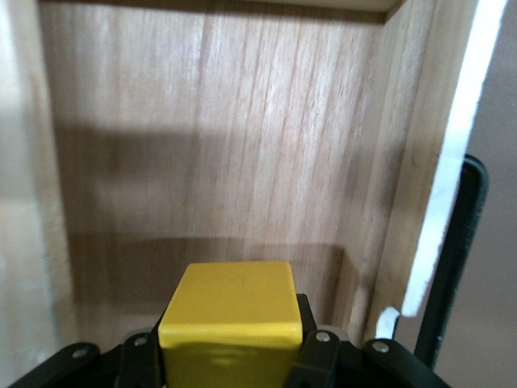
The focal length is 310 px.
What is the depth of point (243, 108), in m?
0.18
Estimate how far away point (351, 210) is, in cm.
19.0
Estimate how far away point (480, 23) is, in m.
0.10
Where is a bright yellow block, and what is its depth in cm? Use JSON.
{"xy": [230, 327], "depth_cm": 11.3}
